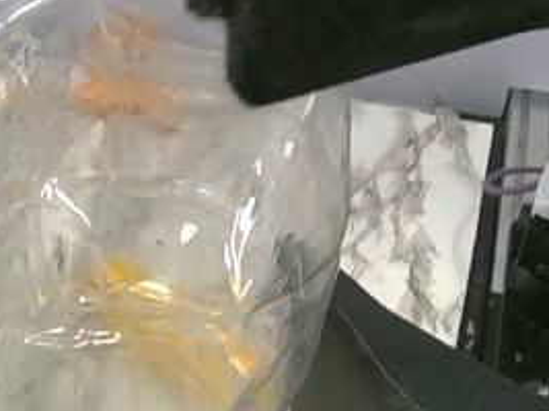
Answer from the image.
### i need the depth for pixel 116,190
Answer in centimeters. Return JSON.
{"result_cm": 8.1}

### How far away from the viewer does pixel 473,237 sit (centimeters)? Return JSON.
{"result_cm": 79.5}

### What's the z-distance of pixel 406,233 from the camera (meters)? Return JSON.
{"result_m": 0.798}

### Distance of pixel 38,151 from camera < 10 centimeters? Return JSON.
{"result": true}

